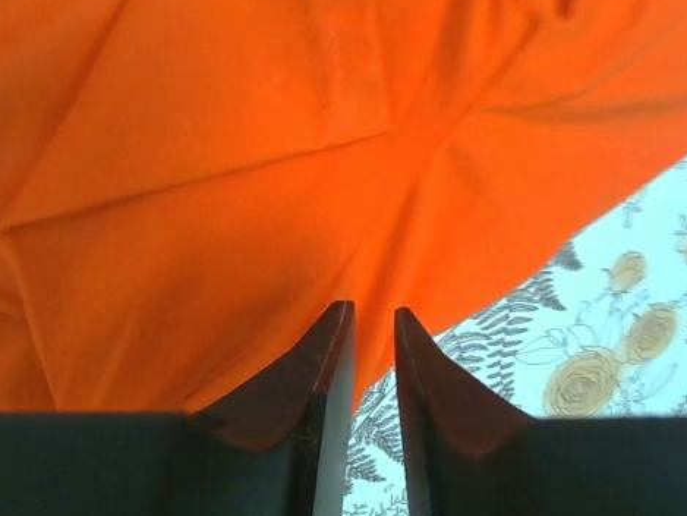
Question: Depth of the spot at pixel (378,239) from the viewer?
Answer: roughly 7.7 inches

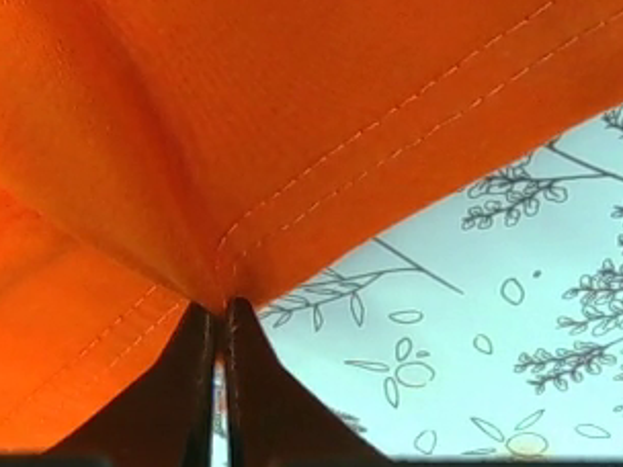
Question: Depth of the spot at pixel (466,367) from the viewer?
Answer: roughly 6.8 inches

